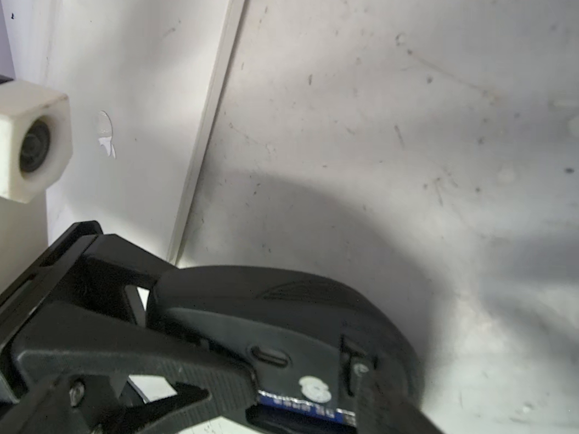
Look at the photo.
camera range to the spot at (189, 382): 5.0 in
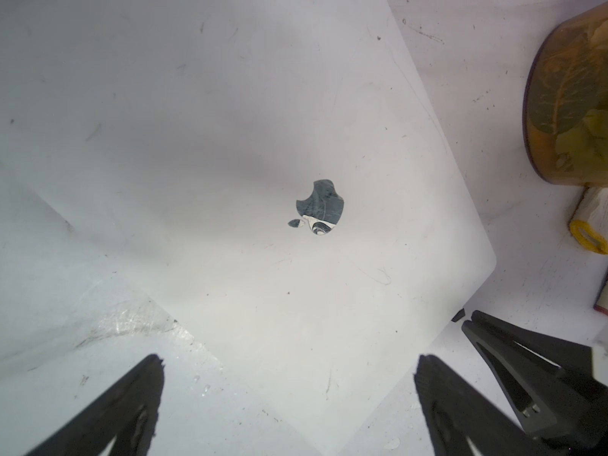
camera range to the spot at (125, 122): 5.0 in
